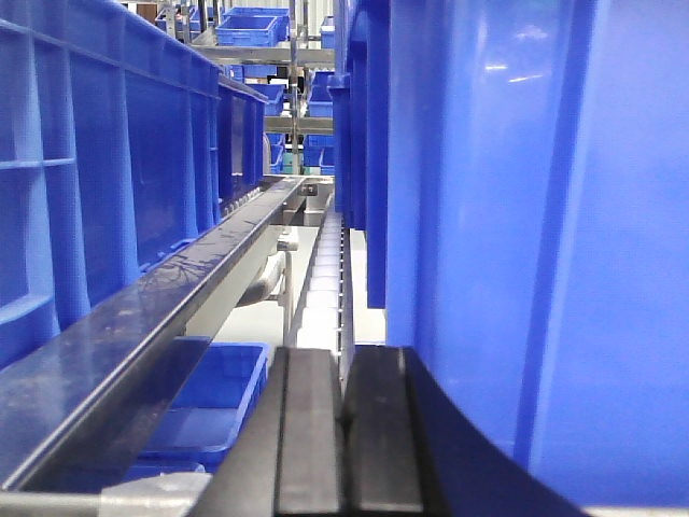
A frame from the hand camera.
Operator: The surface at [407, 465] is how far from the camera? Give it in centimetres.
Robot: Approximately 7.6 centimetres.
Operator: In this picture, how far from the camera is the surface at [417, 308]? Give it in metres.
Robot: That's 0.195 metres.
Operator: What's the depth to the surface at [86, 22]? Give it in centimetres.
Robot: Roughly 26.0 centimetres.
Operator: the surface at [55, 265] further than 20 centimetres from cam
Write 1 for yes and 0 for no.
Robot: 1
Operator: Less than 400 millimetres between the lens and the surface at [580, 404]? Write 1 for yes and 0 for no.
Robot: 1
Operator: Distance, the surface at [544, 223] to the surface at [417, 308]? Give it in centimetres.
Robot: Estimated: 5.7 centimetres.
